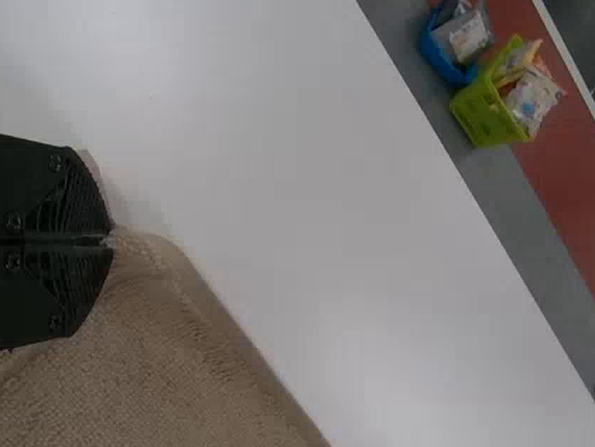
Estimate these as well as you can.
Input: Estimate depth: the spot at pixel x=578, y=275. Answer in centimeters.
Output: 216
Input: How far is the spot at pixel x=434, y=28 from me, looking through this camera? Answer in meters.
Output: 1.87
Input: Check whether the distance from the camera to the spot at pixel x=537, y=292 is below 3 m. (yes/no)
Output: Yes.
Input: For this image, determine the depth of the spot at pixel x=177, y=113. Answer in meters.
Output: 0.26
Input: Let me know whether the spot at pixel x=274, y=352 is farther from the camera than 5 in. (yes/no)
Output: Yes.
